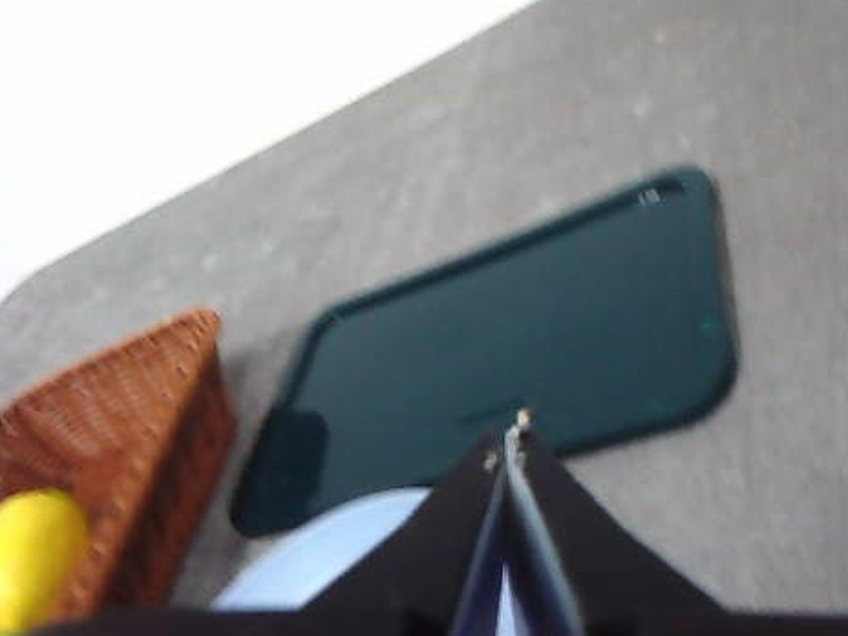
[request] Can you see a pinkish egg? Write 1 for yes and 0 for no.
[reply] 0
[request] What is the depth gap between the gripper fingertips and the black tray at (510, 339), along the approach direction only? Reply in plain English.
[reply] Something like 25.7 cm.
